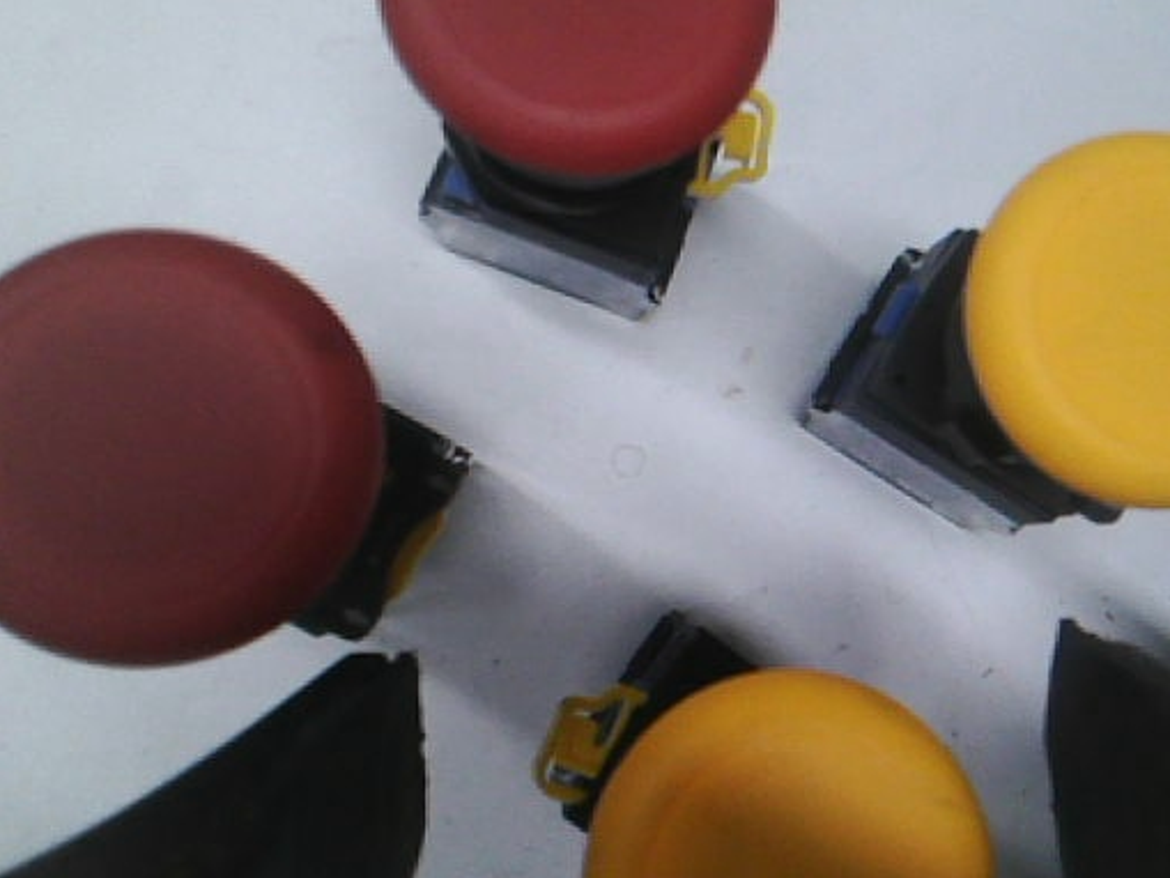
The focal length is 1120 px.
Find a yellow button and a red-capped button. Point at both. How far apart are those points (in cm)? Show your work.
Yellow button: at (1152, 304), depth ≈ 11.3 cm
Red-capped button: at (191, 421), depth ≈ 9.8 cm
Gap across the image ≈ 8.9 cm
Depth gap = 11.3 - 9.8 = 1.5 cm
Distance = sqrt(gap across the image^2 + depth gap^2) = sqrt(8.9^2 + 1.5^2) = 9.0 cm
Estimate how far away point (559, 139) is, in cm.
10.8
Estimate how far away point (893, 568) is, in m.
0.18
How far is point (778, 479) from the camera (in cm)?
18.3
